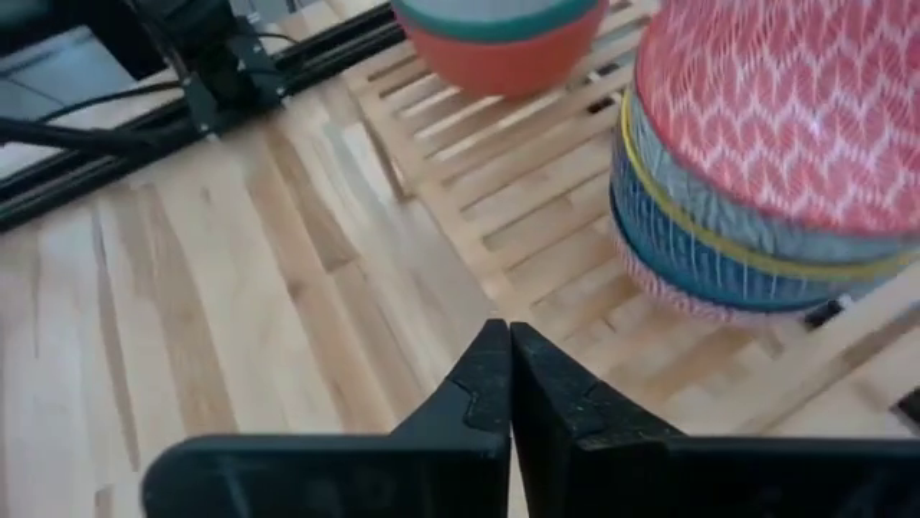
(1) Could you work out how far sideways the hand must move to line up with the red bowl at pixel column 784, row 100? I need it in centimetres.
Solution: right 9.1 cm
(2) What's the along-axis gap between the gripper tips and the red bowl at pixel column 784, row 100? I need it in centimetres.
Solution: 6.2 cm
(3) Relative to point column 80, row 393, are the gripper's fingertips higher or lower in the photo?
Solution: higher
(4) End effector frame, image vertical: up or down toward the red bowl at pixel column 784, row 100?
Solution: up
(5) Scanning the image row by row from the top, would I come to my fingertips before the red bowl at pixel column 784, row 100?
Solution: no
